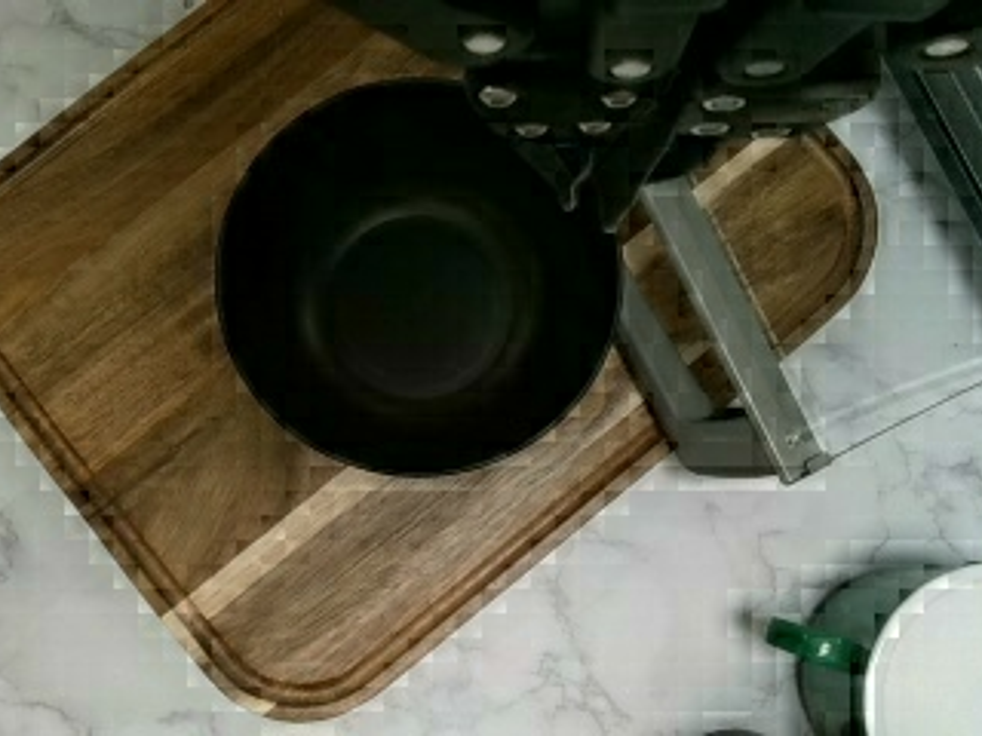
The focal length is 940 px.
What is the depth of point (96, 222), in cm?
46.0
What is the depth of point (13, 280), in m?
0.456
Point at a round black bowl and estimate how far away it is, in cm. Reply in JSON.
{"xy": [415, 277], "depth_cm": 44.9}
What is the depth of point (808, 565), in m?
0.451
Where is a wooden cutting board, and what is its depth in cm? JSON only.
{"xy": [96, 308], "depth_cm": 45.5}
